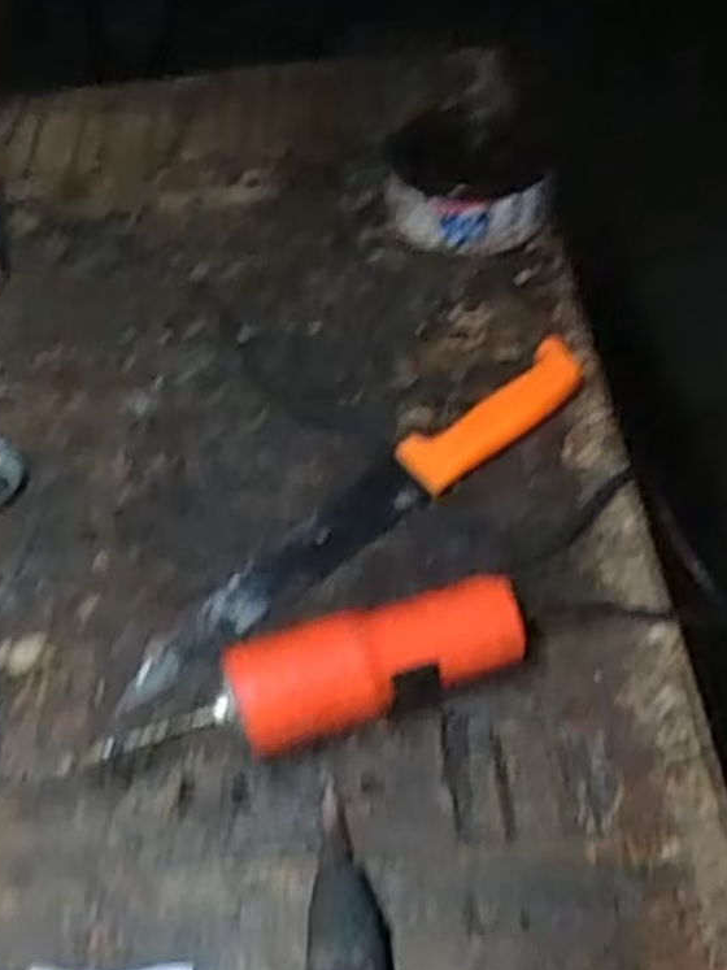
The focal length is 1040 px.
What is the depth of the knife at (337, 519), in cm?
52.1
